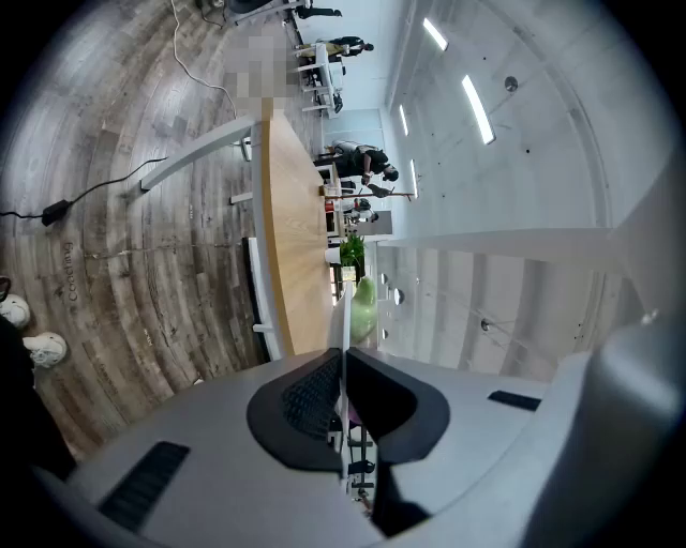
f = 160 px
Tell me how far into the scene point x=404, y=141 sits, measured from the camera. Report lengths in m. Format: JSON

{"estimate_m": 4.72}

Can you tell how far point x=491, y=307 is from the camera in m? Format: JSON

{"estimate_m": 2.63}

Which one is deeper in the image, point x=485, y=213 or point x=242, y=305? Format: JSON

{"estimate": "point x=485, y=213"}

Camera-to-point x=455, y=226 range in m? Format: JSON

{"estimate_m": 3.77}

Is point x=221, y=323 nearer the camera than point x=352, y=146, or is it the reverse? Format: JSON

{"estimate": "point x=221, y=323"}

